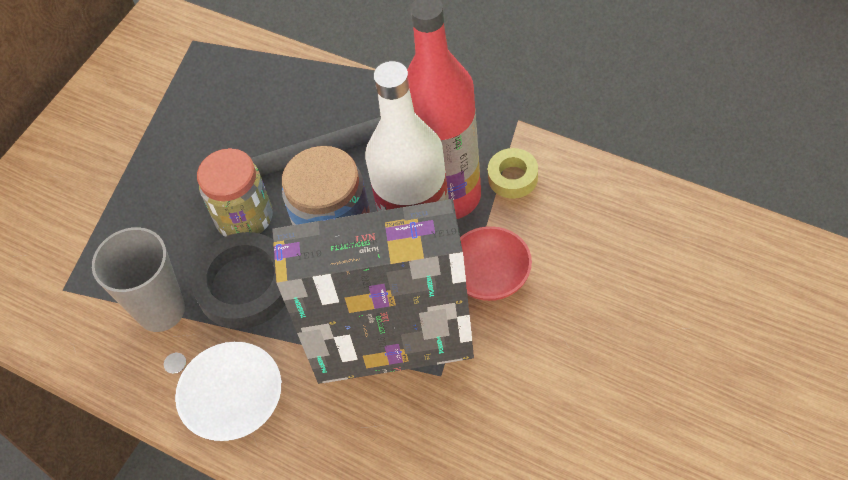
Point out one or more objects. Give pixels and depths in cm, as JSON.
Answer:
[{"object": "cup", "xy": [133, 268], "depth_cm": 114.8}]

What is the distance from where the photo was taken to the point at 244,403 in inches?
43.55

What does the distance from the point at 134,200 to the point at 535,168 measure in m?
0.477

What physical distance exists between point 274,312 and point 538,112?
1.321 meters

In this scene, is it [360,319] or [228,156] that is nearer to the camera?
[360,319]

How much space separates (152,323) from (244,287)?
10.8cm

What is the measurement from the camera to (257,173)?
3.849ft

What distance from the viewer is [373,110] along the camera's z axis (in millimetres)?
1305

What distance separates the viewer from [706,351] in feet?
3.597

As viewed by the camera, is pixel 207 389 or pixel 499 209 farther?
pixel 499 209

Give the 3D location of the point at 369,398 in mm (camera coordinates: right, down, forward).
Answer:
(-57, 165, 1101)

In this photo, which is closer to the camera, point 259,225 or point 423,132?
point 423,132

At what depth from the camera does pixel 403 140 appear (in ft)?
3.238

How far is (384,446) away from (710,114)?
148.9cm

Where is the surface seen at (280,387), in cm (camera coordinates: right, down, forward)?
(-14.7, 15.1, 108.4)

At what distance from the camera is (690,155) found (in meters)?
2.260

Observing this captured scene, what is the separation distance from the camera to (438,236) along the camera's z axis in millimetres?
943

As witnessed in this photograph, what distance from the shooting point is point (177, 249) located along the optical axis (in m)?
1.221
